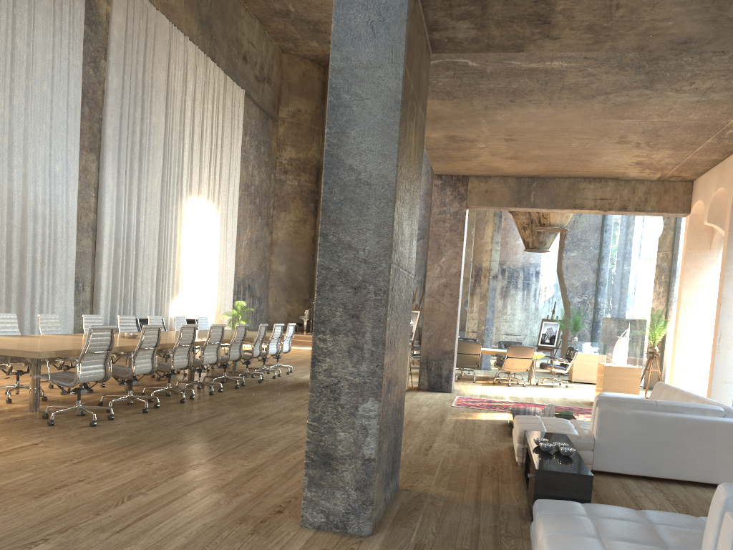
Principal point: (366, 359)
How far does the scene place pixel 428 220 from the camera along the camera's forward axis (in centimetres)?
2594

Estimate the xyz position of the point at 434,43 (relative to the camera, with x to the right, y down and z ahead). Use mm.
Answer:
(483, -2236, 4442)

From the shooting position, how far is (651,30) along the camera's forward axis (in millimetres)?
4033

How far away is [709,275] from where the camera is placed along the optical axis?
10.4 metres

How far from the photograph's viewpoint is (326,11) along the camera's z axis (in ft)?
71.0

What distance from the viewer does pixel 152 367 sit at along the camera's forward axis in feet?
25.1

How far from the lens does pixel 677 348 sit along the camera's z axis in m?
10.6

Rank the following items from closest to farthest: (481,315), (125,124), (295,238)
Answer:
(125,124) → (481,315) → (295,238)

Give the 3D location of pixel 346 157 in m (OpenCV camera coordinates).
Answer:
(-0.11, -1.18, 3.67)

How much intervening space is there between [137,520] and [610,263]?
57.3m

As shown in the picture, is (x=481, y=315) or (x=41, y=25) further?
(x=481, y=315)

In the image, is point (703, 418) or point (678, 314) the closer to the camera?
point (703, 418)

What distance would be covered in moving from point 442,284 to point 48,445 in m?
7.39

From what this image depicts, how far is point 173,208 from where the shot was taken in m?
17.7

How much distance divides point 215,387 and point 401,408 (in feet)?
19.4

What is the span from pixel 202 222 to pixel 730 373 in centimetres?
1542

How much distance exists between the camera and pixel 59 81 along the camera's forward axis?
12802 mm

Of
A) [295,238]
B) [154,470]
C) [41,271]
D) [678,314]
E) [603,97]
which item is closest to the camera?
[154,470]

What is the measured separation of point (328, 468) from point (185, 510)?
3.26 feet

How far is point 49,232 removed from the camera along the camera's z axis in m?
12.9

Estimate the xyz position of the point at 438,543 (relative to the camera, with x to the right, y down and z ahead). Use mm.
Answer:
(426, 1089, 3729)

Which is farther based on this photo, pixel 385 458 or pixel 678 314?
pixel 678 314

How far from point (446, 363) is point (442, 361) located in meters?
0.07
